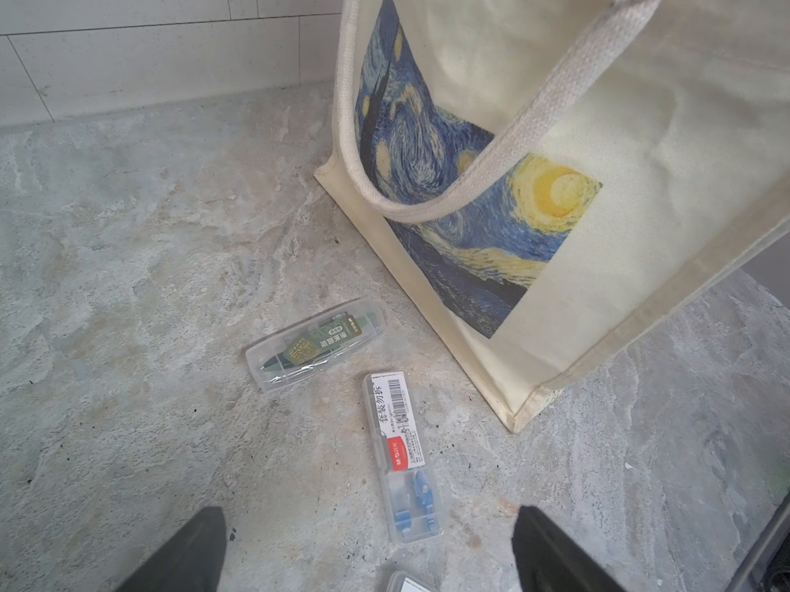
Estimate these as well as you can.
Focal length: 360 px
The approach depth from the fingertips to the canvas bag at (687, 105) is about 10.4cm.
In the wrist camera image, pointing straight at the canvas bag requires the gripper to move up.
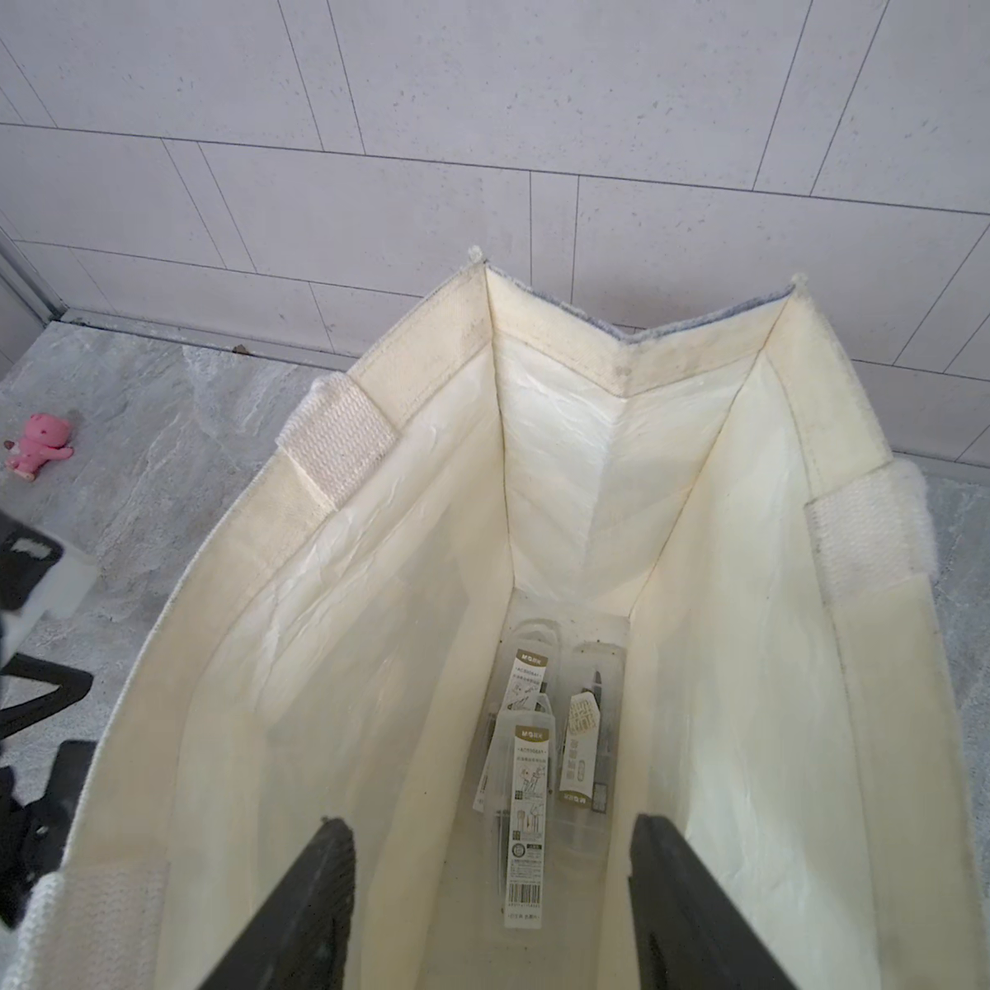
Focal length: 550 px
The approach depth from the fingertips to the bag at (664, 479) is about 21.3cm.
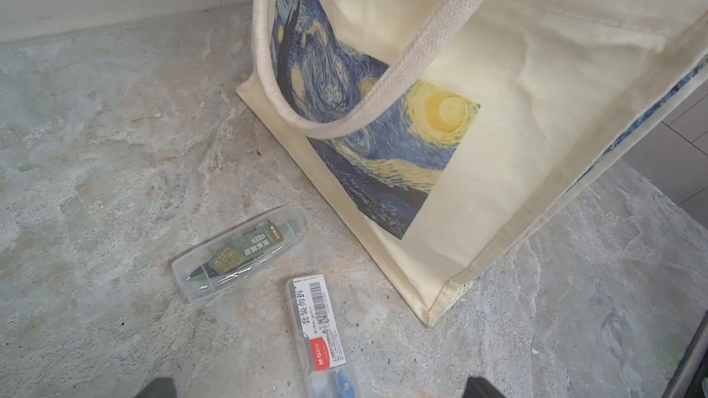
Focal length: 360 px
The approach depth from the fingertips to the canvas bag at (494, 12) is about 12.8cm.
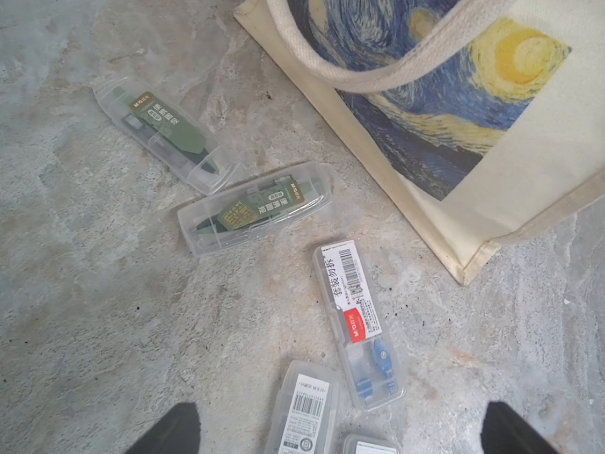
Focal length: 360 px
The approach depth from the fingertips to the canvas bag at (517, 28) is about 11.6cm.
